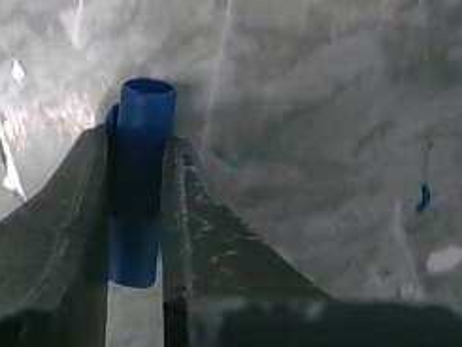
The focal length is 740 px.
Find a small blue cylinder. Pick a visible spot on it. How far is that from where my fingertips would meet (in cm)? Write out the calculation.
Where the fingertips would meet: pixel (145, 153), depth ≈ 14.9 cm
Small blue cylinder: pixel (142, 117), depth ≈ 14.3 cm
Ahead = object depth − fingertip depth = 14.3 − 14.9 = -0.6 cm
Right of the fingertips ≈ 0.0 cm
Down from the fingertips ≈ -0.8 cm
Straight-line distance = √(ahead² + right² + down²) = √((-0.6)² + 0.0² + (-0.8)²) = 1.0 cm
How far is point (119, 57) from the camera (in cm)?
14.9
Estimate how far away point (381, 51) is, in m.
0.143
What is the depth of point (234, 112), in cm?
14.9
